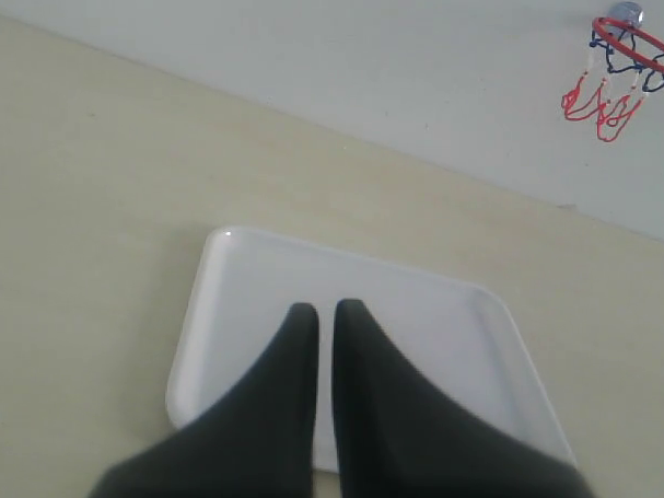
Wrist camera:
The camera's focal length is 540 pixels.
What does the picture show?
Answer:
A gripper's dark fingers are above an empty white tray on a plain beige surface, with a small red hoop and net at the upper right.
What distance separates the spot at pixel <550, 78> from the white tray seen at <253, 267>?
Answer:
0.425 m
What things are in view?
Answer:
White tray, red hoop with net, dark gripper fingers, beige surface
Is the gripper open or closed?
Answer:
Nearly closed
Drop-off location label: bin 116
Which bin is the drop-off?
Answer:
Bin 116
From this vantage point, how far off is the white tray seen at <253, 267>?
Answer:
0.410 m
